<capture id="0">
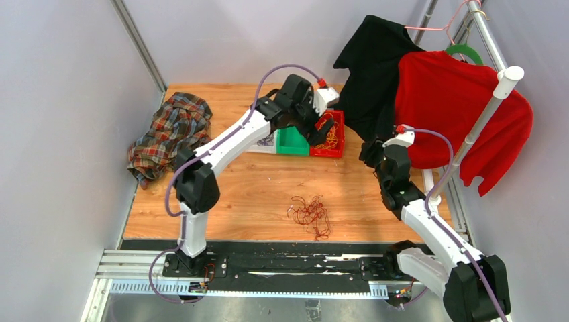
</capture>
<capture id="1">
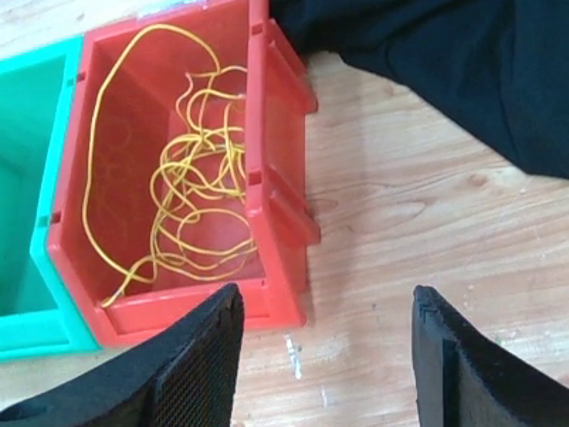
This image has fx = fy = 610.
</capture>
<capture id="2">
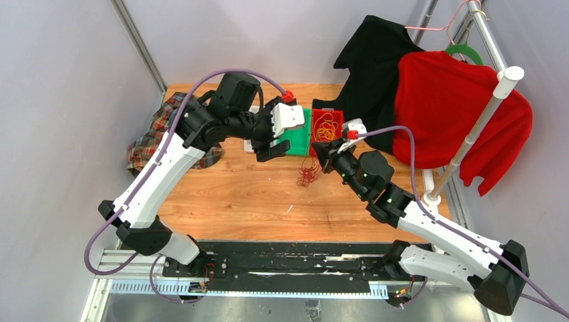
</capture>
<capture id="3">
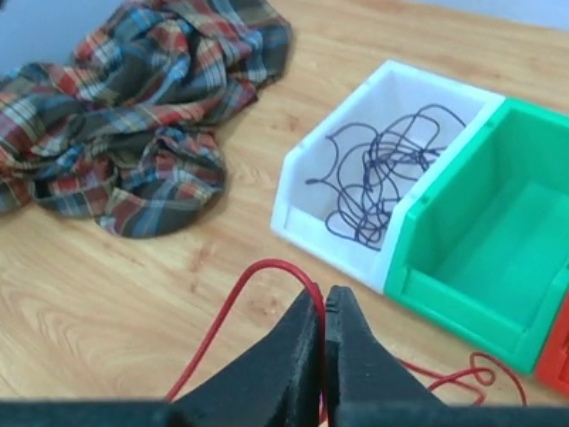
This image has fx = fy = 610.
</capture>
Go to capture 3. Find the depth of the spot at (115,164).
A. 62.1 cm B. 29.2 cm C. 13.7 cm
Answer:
A. 62.1 cm
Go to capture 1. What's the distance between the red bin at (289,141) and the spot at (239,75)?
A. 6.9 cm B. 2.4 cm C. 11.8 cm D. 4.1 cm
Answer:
A. 6.9 cm
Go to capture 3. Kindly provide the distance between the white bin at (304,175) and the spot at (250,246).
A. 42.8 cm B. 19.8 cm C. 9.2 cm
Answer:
C. 9.2 cm
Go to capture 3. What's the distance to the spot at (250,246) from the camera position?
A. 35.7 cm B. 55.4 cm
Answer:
B. 55.4 cm
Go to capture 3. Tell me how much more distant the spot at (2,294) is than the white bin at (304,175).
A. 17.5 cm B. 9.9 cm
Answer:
B. 9.9 cm
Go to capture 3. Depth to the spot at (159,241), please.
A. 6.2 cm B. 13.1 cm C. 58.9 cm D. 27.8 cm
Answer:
C. 58.9 cm
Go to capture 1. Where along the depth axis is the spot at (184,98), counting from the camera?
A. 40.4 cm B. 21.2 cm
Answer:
A. 40.4 cm
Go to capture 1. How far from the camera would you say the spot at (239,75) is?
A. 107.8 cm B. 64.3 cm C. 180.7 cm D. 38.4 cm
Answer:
D. 38.4 cm
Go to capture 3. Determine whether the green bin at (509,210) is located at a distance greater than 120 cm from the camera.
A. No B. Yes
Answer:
A. No
